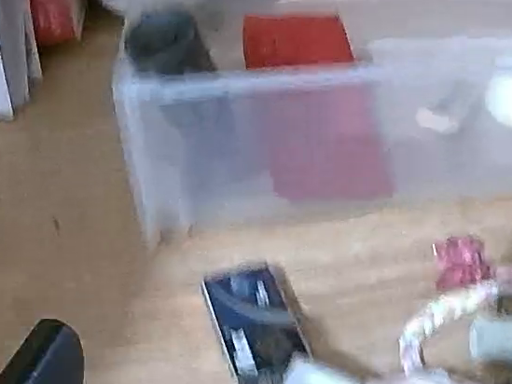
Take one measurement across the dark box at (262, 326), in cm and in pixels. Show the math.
Actual size ~ 3.1 cm
Edges: (220, 341), (301, 313)
Size in pixels = sqrt((301 - 220)**2 + (341 - 313)**2) = 86 px
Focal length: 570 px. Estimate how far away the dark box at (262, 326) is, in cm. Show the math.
Depth = focal length * actual size / size in pixels = 570 * 3.1 / 86 = 20.5 cm
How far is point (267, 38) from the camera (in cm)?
30.3
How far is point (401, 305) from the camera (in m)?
0.214
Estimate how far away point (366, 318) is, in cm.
20.9
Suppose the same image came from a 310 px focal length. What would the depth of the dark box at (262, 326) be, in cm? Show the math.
Depth = focal length * actual size / size in pixels = 310 * 3.1 / 86 = 11.2 cm
